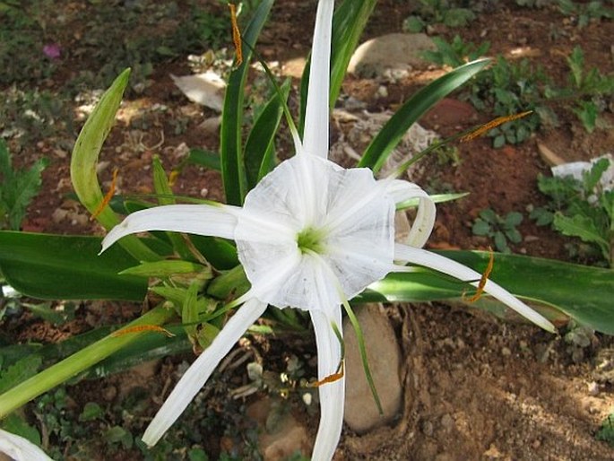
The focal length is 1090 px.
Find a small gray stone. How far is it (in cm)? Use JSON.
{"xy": [378, 368], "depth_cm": 66.2}
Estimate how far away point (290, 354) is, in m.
0.664
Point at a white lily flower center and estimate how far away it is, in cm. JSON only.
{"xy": [315, 234], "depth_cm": 47.2}
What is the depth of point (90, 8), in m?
0.969
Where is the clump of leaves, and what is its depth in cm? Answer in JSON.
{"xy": [581, 208], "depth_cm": 72.2}
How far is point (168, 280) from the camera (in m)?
0.520
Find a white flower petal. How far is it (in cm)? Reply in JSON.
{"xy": [470, 276], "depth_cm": 49.5}
